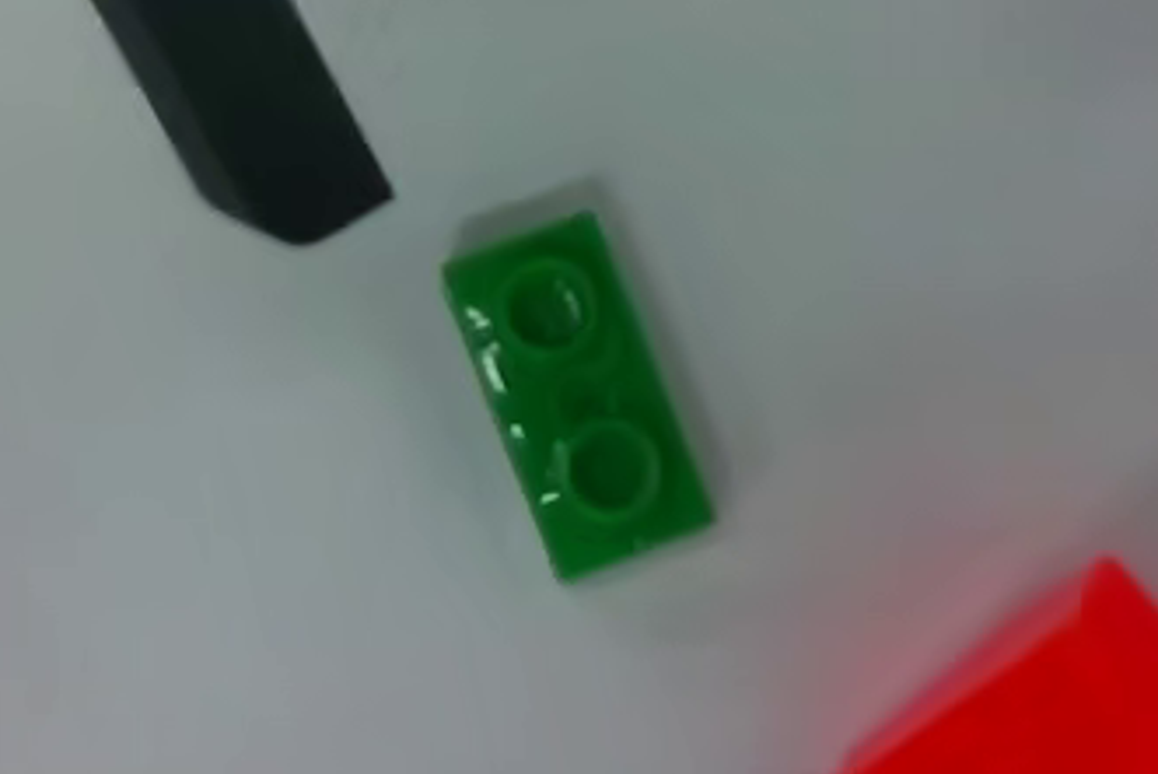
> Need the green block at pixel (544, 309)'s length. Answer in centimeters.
That's around 3.1 centimeters.
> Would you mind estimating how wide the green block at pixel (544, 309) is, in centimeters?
Probably around 1.6 centimeters.
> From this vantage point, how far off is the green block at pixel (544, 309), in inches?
The depth is 7.7 inches.
